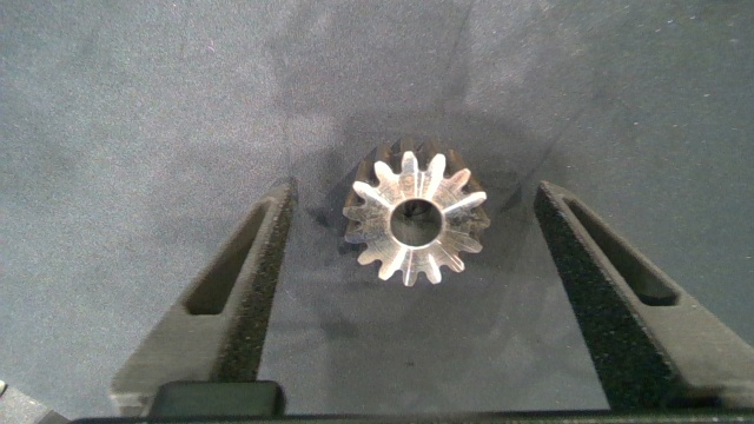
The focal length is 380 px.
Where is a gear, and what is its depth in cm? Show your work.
Pixel: (438, 229)
Edges: (407, 151), (422, 271)
Apparent size = √((422 - 407)² + (271 - 151)²) = 121 px
Actual size ≈ 3.4 cm
Depth = focal length × actual size / apparent size = 380 × 3.4 / 121 = 10.7 cm
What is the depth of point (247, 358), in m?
0.080
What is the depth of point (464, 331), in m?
0.157
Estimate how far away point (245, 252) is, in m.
0.096
